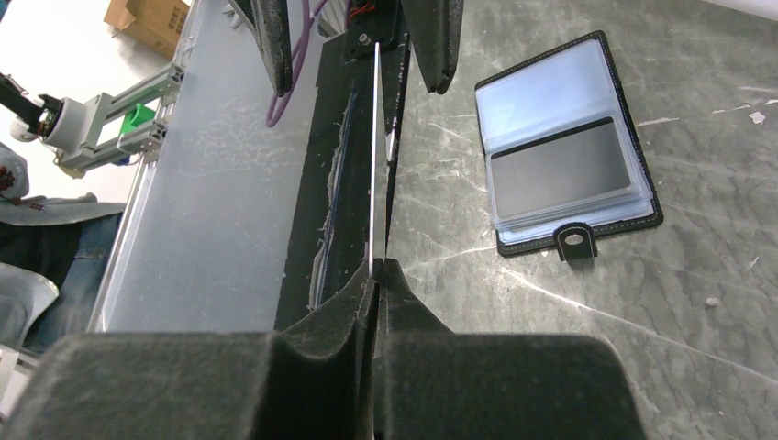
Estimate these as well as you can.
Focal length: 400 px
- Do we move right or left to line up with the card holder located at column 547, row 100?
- right
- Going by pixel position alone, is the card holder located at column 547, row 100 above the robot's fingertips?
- yes
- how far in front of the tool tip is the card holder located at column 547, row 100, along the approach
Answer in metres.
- 0.176 m
